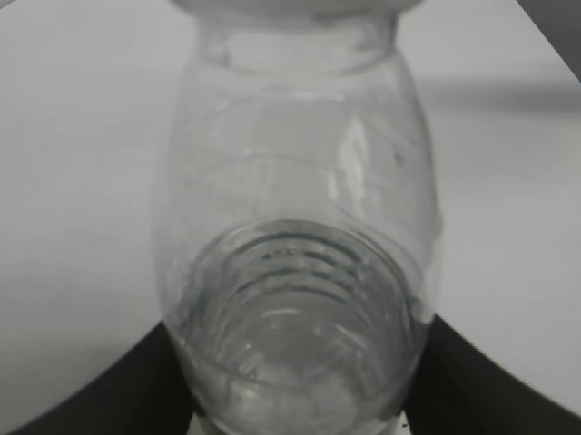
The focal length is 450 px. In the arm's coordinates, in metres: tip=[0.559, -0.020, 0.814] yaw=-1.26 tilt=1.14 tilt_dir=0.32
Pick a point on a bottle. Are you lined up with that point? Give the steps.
Bottle: pixel (297, 222)
Going straight down, the gripper lands at: (303, 420)
Offset right in the image: about -0.001 m
Offset up in the image: about 0.100 m
Image right, in the arm's axes = (cos(yaw), sin(yaw)) = (cos(-1.26), sin(-1.26)) = (0.306, -0.952)
Image up, in the arm's axes = (-sin(yaw), cos(yaw)) = (0.952, 0.306)
Move = offset right * image right + offset up * image up = -0.001 * (0.306, -0.952) + 0.100 * (0.952, 0.306) = (0.095, 0.032) m
New position = tip + move = (0.559, -0.020) + (0.095, 0.032) = (0.654, 0.012) m
Length of the move = sqrt(0.095^2 + 0.032^2) = 0.100 m
Lined up (within 0.02 m)? 0.100 >= 0.02, so no
